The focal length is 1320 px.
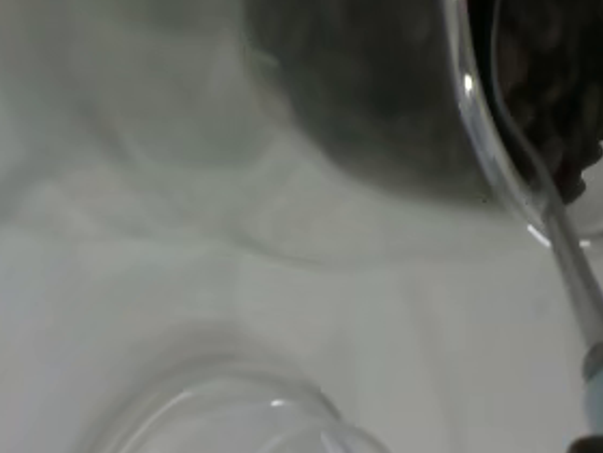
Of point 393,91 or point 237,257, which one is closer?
point 393,91

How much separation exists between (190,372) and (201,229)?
0.027m

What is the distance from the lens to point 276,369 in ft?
0.886

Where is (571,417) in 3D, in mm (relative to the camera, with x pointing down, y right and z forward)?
(54, 75, 378)

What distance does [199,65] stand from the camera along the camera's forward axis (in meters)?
0.245

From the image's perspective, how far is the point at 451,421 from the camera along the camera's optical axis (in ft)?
1.073

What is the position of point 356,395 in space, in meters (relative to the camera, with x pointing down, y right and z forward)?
(0.038, 0.012, 0.295)

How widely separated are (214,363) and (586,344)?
0.141 meters

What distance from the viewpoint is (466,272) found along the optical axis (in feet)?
1.081

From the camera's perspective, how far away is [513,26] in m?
0.203

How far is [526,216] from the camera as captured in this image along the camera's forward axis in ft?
0.632

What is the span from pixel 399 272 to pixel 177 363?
0.251ft

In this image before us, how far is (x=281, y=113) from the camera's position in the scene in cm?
22.1

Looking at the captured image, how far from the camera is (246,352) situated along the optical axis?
26.2 cm

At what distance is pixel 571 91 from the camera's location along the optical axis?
0.214 metres

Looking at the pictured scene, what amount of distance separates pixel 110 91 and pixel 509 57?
71 millimetres

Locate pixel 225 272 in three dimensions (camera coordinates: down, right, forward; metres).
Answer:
(0.009, -0.015, 0.258)

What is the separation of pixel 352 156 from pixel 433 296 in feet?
0.384
